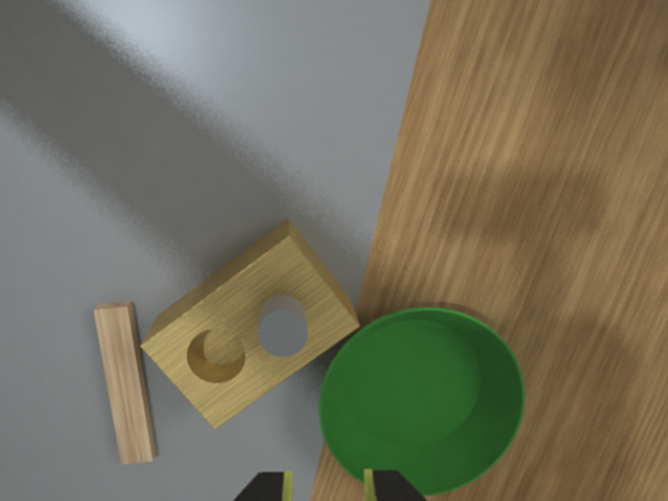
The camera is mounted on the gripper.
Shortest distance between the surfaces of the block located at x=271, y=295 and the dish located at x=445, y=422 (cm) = 0.6 cm
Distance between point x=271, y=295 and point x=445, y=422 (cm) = 12.5 cm
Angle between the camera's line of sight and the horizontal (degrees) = 75°
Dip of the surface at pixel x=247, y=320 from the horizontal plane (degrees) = 0°
